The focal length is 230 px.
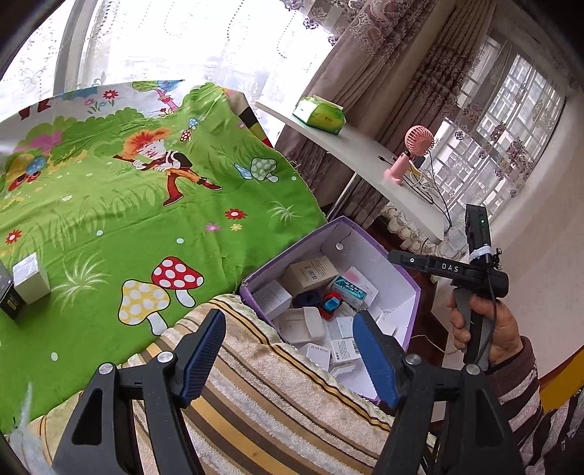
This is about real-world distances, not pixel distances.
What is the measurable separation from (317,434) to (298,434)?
0.015 metres

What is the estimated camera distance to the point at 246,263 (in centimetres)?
29.6

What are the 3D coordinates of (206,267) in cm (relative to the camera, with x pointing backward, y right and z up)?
(-27.2, -10.3, -1.9)

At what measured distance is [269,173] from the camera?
1.439 ft

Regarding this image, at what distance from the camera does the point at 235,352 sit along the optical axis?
16.2cm

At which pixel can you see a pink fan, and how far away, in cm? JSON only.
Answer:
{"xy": [407, 154], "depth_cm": 53.1}

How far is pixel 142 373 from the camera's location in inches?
2.40

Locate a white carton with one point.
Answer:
(31,277)

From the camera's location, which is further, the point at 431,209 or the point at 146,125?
the point at 431,209

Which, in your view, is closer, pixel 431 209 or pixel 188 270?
pixel 188 270

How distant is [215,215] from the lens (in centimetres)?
33.8

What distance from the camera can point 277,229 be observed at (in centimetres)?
37.0

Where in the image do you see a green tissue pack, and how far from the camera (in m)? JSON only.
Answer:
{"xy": [319, 113], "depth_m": 0.553}

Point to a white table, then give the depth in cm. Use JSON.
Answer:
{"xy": [350, 154], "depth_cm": 54.8}

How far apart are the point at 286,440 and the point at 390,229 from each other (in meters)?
1.768

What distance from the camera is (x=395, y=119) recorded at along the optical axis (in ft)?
3.696

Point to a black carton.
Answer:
(9, 301)

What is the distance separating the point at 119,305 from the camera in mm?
192

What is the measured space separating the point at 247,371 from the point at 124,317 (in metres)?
0.150

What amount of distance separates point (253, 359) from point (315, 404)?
0.060m

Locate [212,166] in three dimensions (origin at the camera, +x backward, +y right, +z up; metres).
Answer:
(-0.397, -0.146, 0.167)

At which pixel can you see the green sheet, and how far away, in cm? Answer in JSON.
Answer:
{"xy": [127, 219], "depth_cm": 26.4}

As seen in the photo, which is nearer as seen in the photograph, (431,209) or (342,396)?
(342,396)
